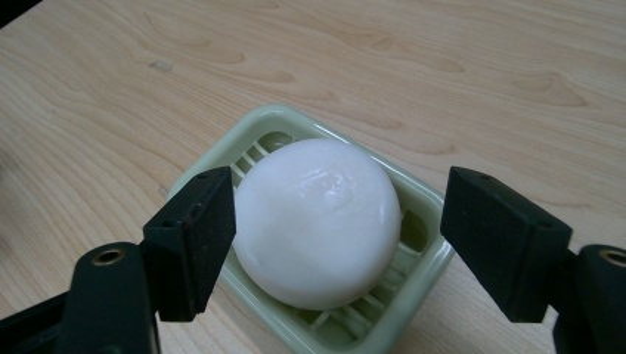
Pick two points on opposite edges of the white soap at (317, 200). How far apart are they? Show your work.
True span ≈ 6.4 cm
Edges: (317, 139), (317, 309)
Apparent span = 309 - 139 = 170 px
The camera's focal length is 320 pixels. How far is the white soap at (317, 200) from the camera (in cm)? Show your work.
Depth = focal length × true span / apparent span = 320 × 6.4 / 170 = 12.0 cm
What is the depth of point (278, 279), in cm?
10.9
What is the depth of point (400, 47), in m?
0.224
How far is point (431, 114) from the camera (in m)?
0.192
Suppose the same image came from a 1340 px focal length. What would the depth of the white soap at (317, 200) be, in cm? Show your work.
Depth = focal length × true span / apparent span = 1340 × 6.4 / 170 = 50.4 cm
